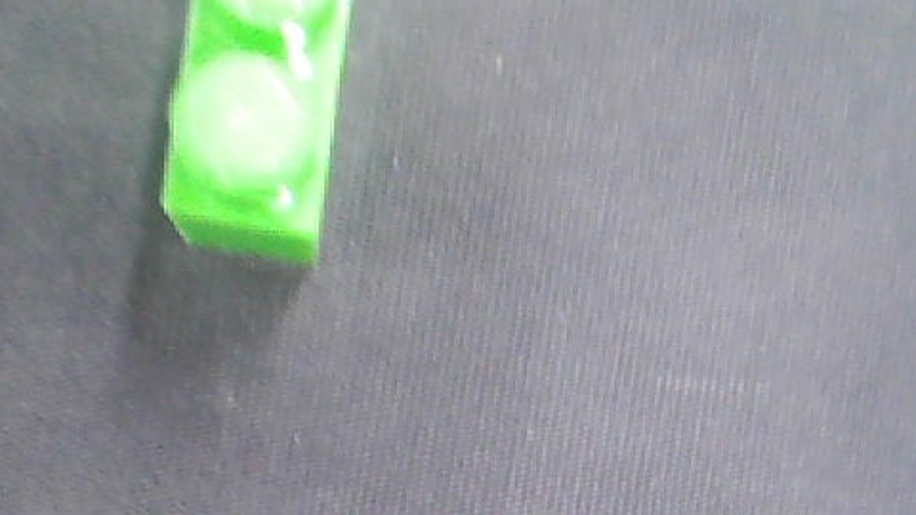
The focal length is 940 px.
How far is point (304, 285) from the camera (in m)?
0.217
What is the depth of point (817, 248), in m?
0.236
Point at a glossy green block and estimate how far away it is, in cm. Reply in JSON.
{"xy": [256, 92], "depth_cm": 17.9}
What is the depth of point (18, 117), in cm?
21.1
